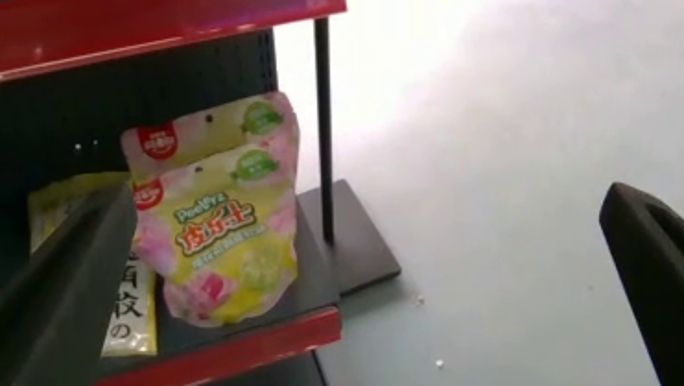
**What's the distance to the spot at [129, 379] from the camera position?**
Roughly 63.6 cm

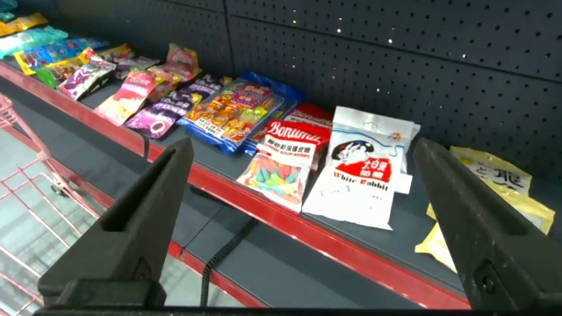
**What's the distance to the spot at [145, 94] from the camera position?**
Roughly 68.3 cm

